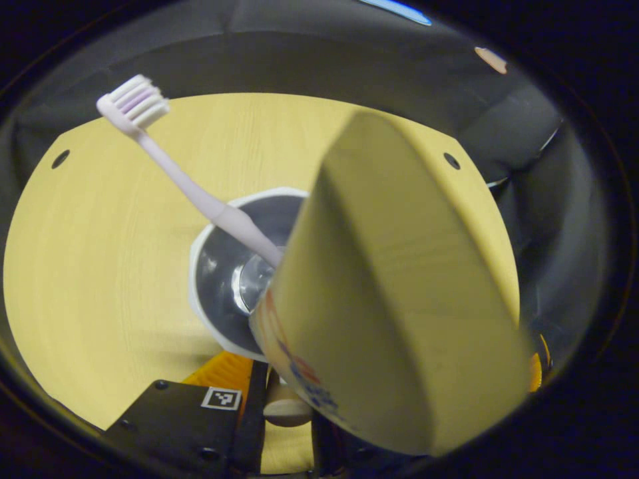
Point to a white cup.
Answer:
(208,266)

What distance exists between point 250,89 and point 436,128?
49.6cm

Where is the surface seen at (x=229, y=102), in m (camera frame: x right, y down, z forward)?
(-0.166, -0.318, 0.315)

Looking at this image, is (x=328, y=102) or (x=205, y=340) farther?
(x=328, y=102)

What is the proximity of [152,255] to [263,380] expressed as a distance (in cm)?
21.0

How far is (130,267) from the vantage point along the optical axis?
0.174 m

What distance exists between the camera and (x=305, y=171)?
291 millimetres

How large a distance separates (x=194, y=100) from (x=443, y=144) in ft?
2.057

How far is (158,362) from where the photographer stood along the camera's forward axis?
0.146m

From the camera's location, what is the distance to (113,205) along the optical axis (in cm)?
18.7

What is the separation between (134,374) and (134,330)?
0.068 meters

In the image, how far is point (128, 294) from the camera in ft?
0.533

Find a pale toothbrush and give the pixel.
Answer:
(174,175)

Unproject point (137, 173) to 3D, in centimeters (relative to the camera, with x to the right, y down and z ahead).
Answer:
(-26.1, -11.6, 21.3)

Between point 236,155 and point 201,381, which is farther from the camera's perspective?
point 236,155

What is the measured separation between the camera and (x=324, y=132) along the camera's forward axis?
336 millimetres

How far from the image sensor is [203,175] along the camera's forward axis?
0.795 feet

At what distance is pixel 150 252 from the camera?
0.188 m

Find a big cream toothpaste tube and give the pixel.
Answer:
(394, 287)

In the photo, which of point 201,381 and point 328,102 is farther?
point 328,102
